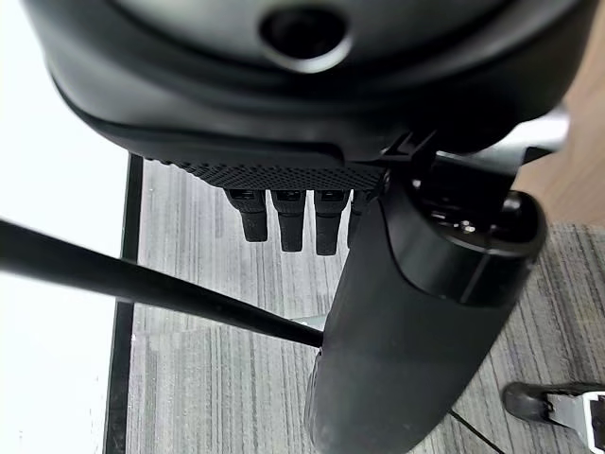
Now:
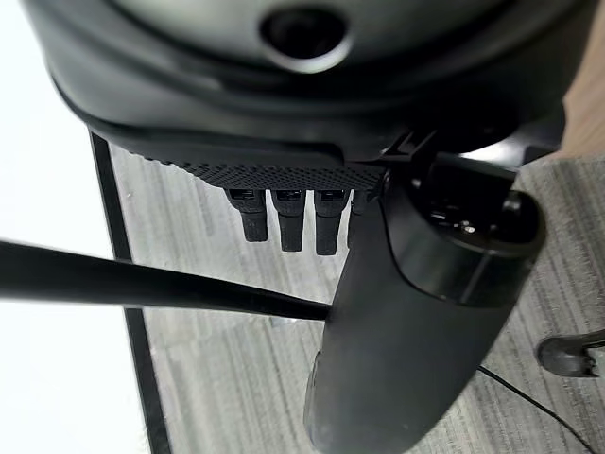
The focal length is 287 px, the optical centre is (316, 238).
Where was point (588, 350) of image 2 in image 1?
[547, 395]
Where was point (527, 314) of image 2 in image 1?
[496, 356]
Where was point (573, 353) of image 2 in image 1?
[534, 396]
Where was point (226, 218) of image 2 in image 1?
[237, 223]
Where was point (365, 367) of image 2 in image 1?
on the gripper
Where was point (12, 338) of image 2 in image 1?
[12, 288]
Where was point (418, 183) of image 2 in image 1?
on the gripper
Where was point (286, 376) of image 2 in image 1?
[261, 383]
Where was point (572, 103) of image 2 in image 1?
[544, 171]
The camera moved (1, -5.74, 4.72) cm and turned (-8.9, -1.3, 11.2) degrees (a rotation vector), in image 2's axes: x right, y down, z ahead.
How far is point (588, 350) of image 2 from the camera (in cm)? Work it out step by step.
Match in image 1: (547, 395)
Lens distortion: small
Corrected for the turn = (547, 395) rotated by (8.9, 1.3, -11.2) degrees = (565, 299)
Disparity in y = 299 − 350 = -51 px
Pixels from centre = 299 − 238 = 61 px
Depth = (focal length × move down − pixels from centre × move ahead) ÷ disparity = (287 × (-5.74) − 61 × 4.72) ÷ (-51) = (-1647.38 − 287.92) ÷ (-51) = -1935.3 ÷ (-51) = 37.9 cm
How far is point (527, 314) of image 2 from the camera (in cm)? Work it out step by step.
Match in image 1: (496, 356)
Lens distortion: small
Corrected for the turn = (496, 356) rotated by (8.9, 1.3, -11.2) degrees = (512, 272)
Disparity in y = 272 − 314 = -42 px
Pixels from centre = 272 − 238 = 34 px
Depth = (focal length × move down − pixels from centre × move ahead) ÷ disparity = (287 × (-5.74) − 34 × 4.72) ÷ (-42) = (-1647.38 − 160.48) ÷ (-42) = -1807.86 ÷ (-42) = 43.0 cm
